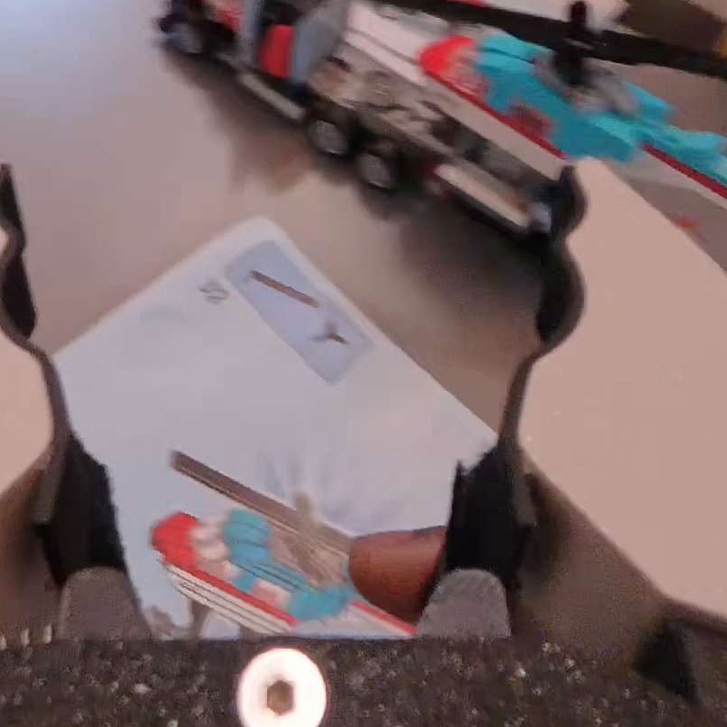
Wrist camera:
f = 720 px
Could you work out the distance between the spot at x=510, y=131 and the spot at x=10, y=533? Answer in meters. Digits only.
0.201
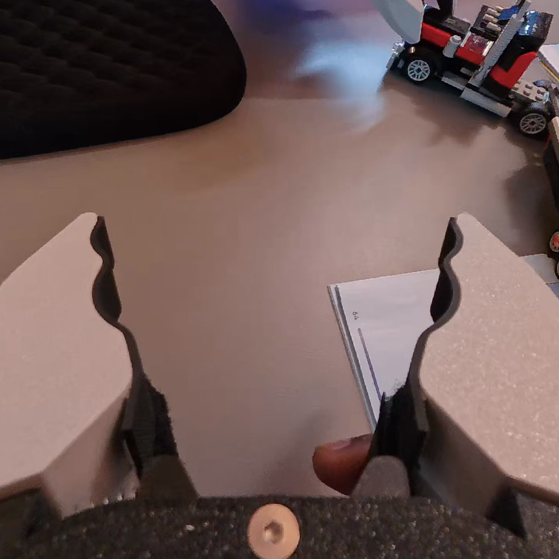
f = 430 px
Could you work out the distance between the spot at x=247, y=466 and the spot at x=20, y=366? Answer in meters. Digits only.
0.110
